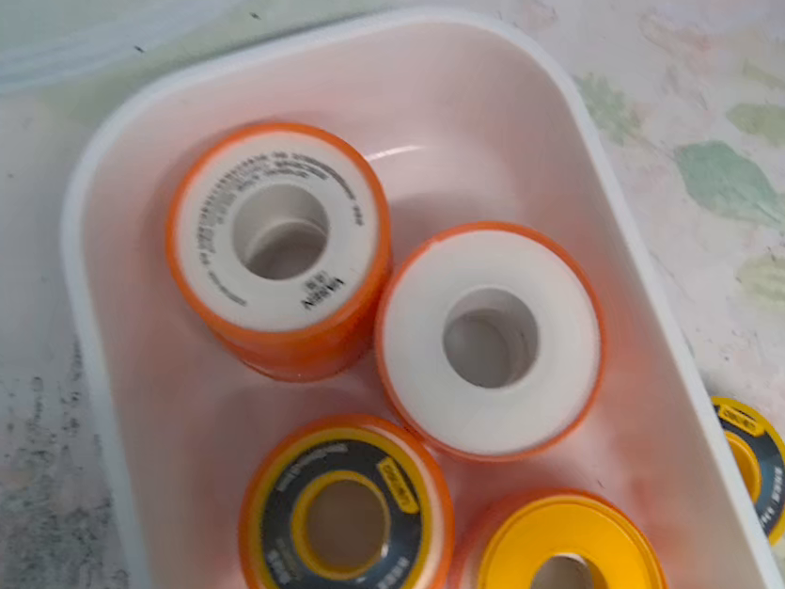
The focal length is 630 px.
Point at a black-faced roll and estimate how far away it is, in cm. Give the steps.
Position in the image: (347, 532)
Opposite edges: (241, 535), (452, 535)
Span in the image = 452 − 241 = 211 px
True span ≈ 6.5 cm
Depth = focal length × true span / span in the image = 630 × 6.5 / 211 = 19.4 cm
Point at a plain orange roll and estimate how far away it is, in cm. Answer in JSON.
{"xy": [492, 341], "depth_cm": 22.6}
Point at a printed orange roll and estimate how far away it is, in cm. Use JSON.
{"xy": [280, 249], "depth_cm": 22.0}
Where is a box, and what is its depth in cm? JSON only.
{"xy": [431, 91], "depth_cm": 24.4}
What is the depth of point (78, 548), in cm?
22.6
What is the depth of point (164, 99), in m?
0.199
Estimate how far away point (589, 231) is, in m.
0.215
